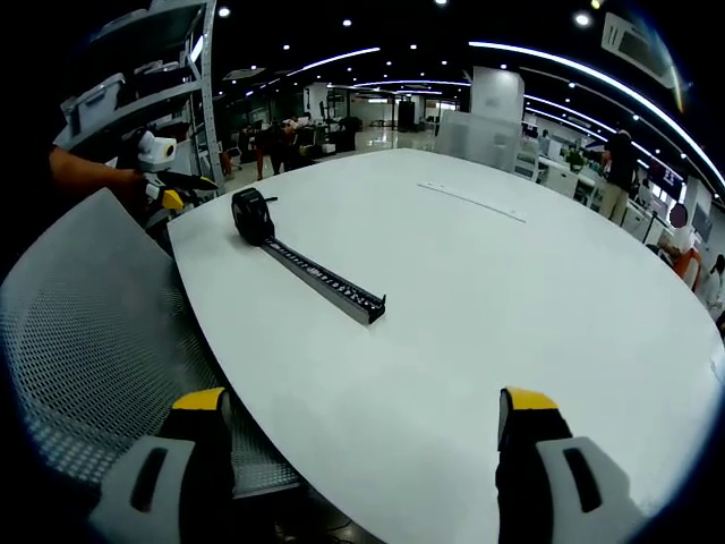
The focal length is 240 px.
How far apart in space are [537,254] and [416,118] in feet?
20.850

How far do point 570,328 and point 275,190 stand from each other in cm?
69.1

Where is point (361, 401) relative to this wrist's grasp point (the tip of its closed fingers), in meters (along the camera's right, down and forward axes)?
(-0.008, 0.035, 0.049)

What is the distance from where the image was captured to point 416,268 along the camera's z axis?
1.018ft

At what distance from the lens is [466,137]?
3.446ft

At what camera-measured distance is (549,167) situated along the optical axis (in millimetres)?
2043

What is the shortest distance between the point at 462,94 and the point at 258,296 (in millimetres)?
6622

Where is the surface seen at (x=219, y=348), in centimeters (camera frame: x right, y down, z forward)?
(-15.1, 7.0, 20.6)

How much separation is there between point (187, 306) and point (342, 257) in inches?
9.48

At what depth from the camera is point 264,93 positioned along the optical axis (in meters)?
4.376

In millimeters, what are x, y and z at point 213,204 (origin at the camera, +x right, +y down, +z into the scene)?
(-428, -212, 548)

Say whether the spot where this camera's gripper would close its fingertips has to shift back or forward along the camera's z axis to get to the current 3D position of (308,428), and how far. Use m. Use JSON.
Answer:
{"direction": "forward", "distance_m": 0.028}

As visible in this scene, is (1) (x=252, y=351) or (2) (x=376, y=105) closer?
(1) (x=252, y=351)

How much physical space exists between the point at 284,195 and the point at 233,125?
6.102 m

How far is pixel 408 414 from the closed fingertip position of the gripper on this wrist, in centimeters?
6.5

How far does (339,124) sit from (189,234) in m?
5.307

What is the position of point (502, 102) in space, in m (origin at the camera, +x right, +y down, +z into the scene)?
(3.069, -4.013, 3.621)

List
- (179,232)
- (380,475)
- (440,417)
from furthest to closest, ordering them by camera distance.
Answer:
(179,232), (440,417), (380,475)

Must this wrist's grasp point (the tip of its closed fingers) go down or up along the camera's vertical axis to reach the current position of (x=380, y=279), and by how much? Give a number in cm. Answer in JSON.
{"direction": "up", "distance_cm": 6.3}

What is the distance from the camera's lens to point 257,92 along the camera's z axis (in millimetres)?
4278

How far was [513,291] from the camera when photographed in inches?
10.70

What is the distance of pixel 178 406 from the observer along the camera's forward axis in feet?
0.231

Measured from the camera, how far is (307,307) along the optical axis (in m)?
0.255

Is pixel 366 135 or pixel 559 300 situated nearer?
pixel 559 300

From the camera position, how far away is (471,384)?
18.1 centimetres

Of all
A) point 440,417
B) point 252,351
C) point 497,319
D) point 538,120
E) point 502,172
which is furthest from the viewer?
point 538,120
